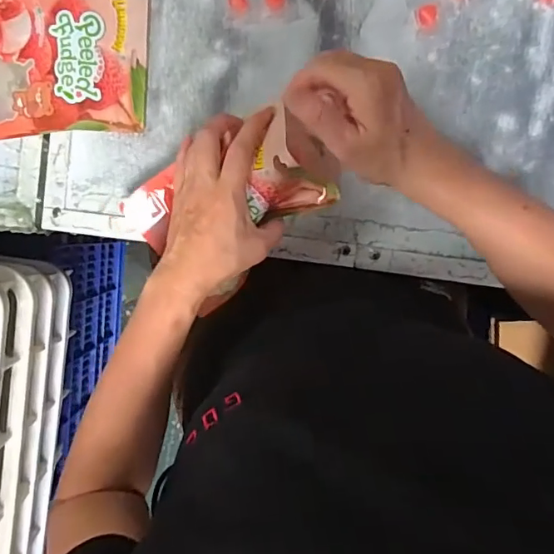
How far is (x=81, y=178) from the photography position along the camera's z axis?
53.5 centimetres

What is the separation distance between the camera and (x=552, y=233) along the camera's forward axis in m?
0.385

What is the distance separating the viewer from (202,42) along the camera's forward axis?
1.692 ft

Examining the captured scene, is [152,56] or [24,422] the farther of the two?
[24,422]

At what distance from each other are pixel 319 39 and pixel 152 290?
0.324 meters

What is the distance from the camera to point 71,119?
51.0 centimetres

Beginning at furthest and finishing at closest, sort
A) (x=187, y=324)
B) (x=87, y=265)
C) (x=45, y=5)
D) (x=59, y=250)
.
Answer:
(x=87, y=265), (x=59, y=250), (x=45, y=5), (x=187, y=324)

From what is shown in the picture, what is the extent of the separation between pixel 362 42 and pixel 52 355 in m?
0.595

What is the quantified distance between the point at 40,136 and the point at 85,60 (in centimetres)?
10.1

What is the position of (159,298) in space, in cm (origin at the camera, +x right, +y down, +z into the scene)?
(-10.1, 1.7, 41.1)

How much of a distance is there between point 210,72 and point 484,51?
28.7 cm

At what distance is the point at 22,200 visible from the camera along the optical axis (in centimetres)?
53.5

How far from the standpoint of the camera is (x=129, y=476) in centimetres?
42.0

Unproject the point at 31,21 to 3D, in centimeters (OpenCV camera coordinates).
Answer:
(-27.3, -28.4, 49.9)

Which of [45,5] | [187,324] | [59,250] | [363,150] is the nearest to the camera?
[363,150]

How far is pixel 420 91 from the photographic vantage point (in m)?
0.532

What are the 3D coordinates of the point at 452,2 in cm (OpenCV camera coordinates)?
(17.9, -28.5, 50.8)

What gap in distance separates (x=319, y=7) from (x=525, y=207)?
0.988ft

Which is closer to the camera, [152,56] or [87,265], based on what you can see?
[152,56]

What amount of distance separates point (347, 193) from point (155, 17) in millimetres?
287

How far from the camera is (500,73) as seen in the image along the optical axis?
518mm

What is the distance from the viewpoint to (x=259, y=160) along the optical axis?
0.397 m
